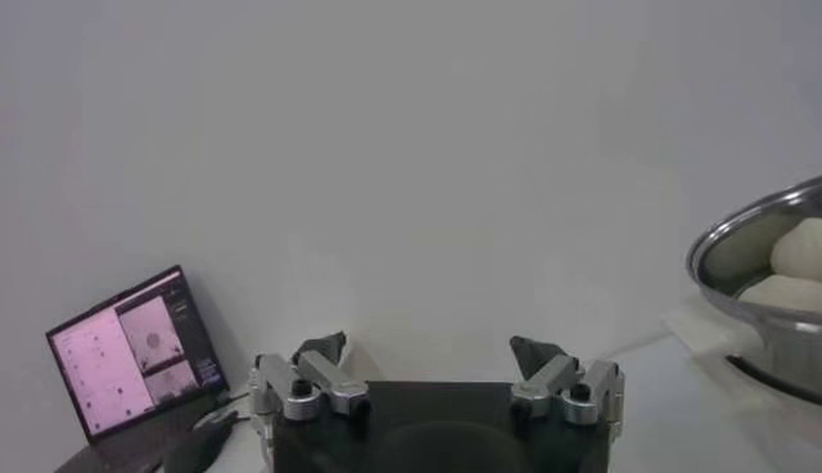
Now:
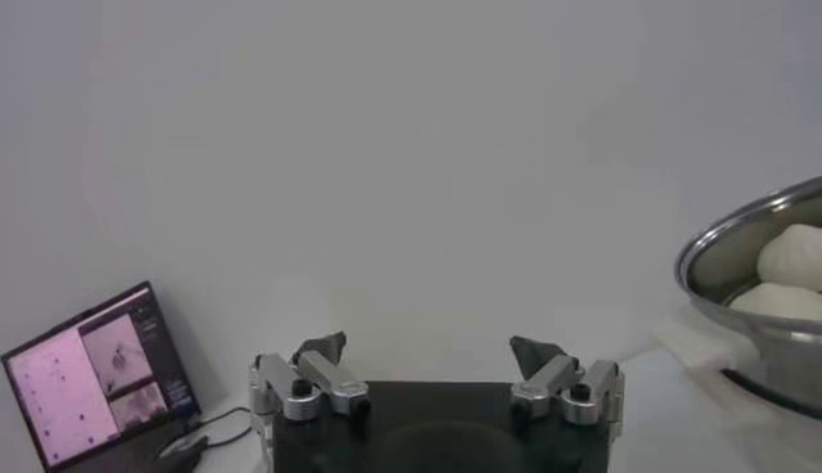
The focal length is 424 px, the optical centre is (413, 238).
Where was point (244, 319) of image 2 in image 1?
[269, 302]
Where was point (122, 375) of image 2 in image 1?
[156, 353]
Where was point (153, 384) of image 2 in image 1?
[184, 362]
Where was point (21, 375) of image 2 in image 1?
[64, 351]
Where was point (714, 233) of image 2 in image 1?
[727, 226]
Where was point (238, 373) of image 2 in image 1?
[263, 353]
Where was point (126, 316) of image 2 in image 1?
[159, 298]
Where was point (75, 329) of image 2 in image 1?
[112, 309]
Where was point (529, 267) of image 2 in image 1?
[545, 256]
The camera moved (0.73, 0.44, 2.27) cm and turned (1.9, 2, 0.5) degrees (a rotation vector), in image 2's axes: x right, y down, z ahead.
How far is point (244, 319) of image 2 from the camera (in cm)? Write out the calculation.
In image 1: (269, 302)
Lens distortion: small
Without the rotation = (269, 302) rotated by (-1.9, -2, -0.5) degrees = (252, 319)
Disparity in x = 252 - 244 = 8 px, too small to triangulate
Estimated depth ~ 74.4 cm
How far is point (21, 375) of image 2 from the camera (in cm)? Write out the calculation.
In image 1: (64, 351)
Lens distortion: small
Without the rotation = (64, 351) rotated by (-1.9, -2, -0.5) degrees = (36, 373)
Disparity in x = 36 - 21 = 15 px
Pixels from centre = 36 - 413 = -377 px
Depth = (focal length * move right - pixels from centre * move ahead) / disparity = (424 * 0.73 - (-377) * 2.27) / 15 = (309.52 - (-855.79)) / 15 = 1165.31 / 15 = 77.7 cm
